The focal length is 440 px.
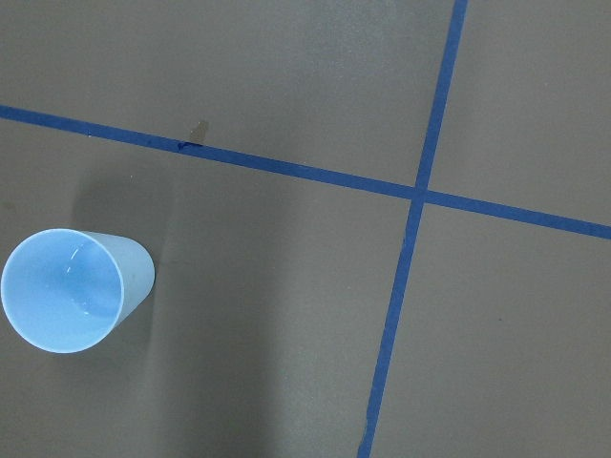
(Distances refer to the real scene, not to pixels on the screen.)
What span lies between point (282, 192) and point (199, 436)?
8.24 inches

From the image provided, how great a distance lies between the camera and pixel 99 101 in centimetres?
34.7

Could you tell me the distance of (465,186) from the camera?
1.140 ft

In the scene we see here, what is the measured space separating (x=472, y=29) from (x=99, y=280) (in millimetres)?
350

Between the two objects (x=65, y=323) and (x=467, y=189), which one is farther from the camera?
(x=467, y=189)

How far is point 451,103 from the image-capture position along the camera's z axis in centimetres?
34.5

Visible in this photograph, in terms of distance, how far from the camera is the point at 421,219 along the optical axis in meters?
0.349

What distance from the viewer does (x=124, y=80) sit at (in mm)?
346

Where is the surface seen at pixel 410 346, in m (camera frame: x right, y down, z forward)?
(0.083, 0.096, 0.353)

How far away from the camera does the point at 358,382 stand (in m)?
0.354

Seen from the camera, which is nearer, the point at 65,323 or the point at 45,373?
the point at 65,323

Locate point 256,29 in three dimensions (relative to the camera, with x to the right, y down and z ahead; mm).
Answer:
(-39, -155, 343)

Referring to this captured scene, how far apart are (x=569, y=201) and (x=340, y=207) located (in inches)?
7.12

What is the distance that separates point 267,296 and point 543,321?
0.221m

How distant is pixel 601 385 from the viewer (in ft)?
1.156

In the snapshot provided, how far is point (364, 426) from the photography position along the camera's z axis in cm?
35.5

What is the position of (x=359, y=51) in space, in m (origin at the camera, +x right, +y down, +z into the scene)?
(0.042, -0.138, 0.343)

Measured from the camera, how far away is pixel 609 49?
342 mm

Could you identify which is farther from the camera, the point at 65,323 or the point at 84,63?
the point at 84,63

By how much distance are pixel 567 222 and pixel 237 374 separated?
0.949ft

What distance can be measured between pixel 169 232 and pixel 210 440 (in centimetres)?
17.2
